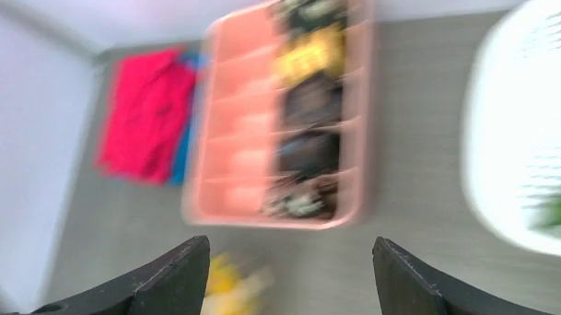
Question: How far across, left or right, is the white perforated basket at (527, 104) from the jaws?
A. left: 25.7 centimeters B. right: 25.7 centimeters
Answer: B. right: 25.7 centimeters

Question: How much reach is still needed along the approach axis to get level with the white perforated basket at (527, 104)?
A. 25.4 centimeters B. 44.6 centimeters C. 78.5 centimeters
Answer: A. 25.4 centimeters

